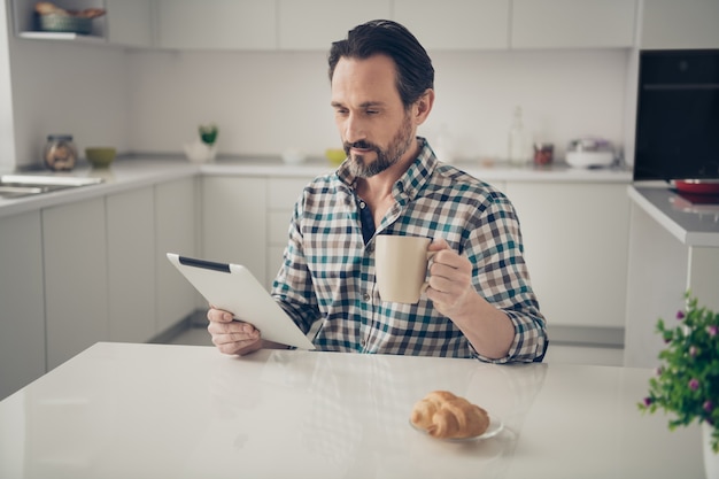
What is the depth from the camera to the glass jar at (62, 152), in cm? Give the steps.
Edges: (60, 134), (60, 171)
Physical size across the view ≈ 16.6 cm
Size in pixels = 171 − 134 = 37 px
Focal length ≈ 870 px
Depth = focal length × physical size ÷ size in pixels = 870 × 16.6 ÷ 37 = 390.3 cm
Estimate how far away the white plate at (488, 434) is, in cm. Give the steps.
Edges: (414, 429), (504, 426)
Physical size across the view ≈ 11.8 cm
Size in pixels = √((504 − 414)² + (429 − 426)²) = 90 px
Depth = focal length × physical size ÷ size in pixels = 870 × 11.8 ÷ 90 = 114.1 cm
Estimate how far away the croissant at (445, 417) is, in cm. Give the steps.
Edges: (418, 401), (483, 433)
Physical size across the view ≈ 9.3 cm
Size in pixels = √((483 − 418)² + (433 − 401)²) = 72 px
Depth = focal length × physical size ÷ size in pixels = 870 × 9.3 ÷ 72 = 112.4 cm
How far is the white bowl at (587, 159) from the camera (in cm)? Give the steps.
Edges: (565, 159), (614, 159)
Physical size across the view ≈ 24.7 cm
Size in pixels = 614 − 565 = 49 px
Depth = focal length × physical size ÷ size in pixels = 870 × 24.7 ÷ 49 = 438.6 cm
